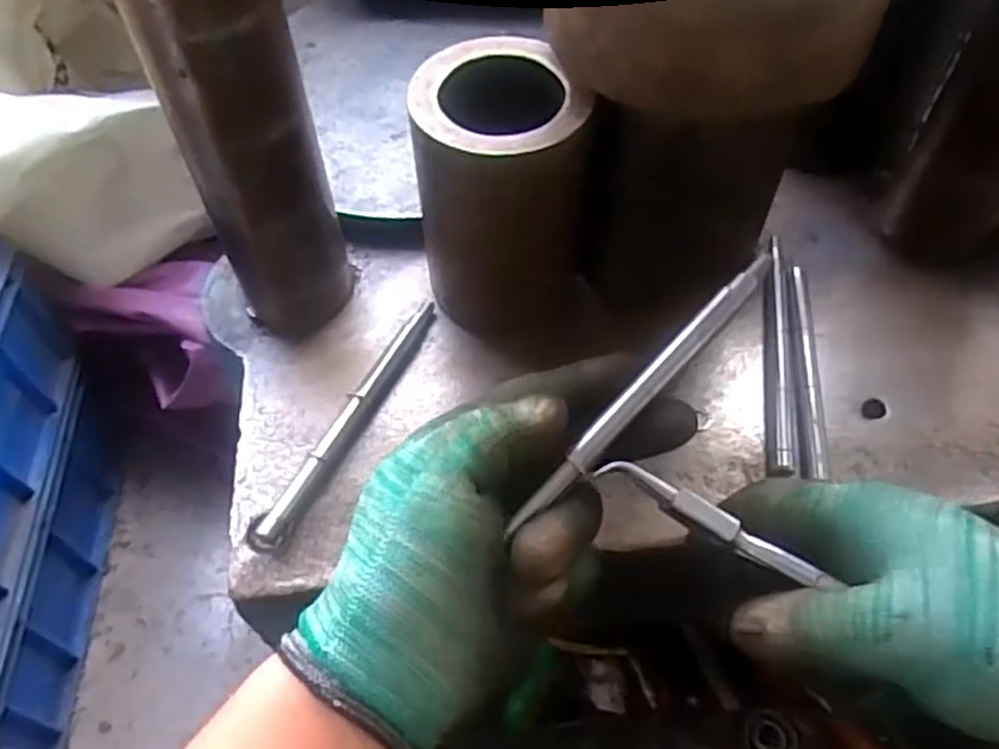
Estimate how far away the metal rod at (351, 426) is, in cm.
42.2
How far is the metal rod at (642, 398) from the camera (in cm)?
30.9
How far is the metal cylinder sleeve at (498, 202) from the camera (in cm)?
41.5
